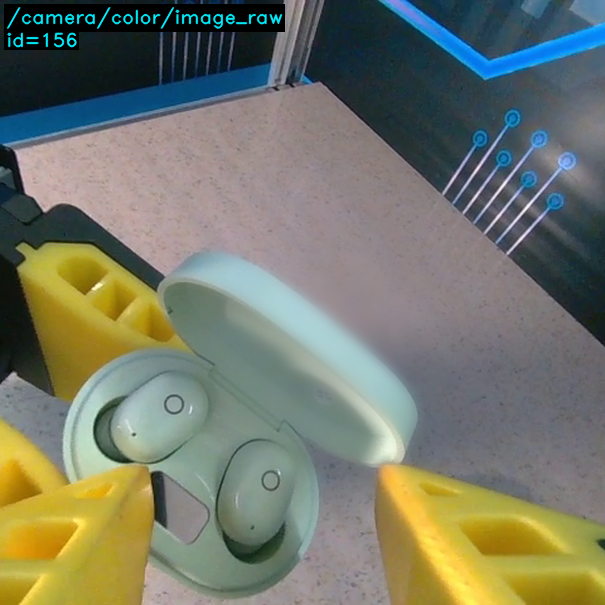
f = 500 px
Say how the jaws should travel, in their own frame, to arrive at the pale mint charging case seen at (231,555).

0.6cm left, 1.6cm down, 0.2cm back.

